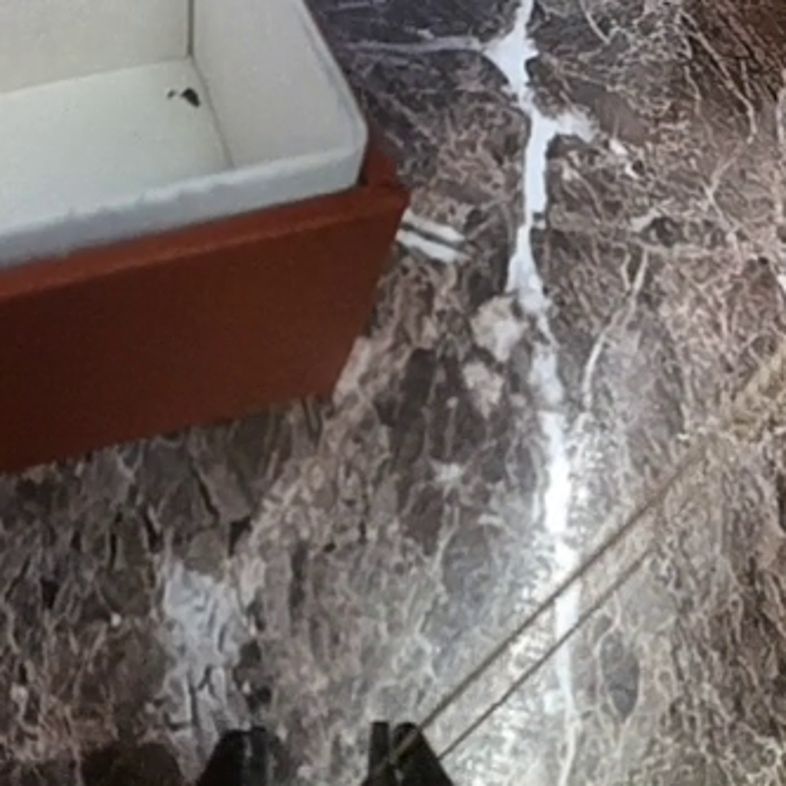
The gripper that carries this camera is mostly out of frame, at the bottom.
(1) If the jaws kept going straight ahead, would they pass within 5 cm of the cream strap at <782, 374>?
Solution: No
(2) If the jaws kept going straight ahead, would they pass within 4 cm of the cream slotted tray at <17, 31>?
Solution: No
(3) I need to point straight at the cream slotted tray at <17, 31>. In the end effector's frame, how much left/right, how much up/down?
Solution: Left 6 cm; up 8 cm
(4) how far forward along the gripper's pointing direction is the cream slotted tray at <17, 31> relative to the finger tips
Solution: 10 cm
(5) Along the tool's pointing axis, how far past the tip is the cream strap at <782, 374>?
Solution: 8 cm
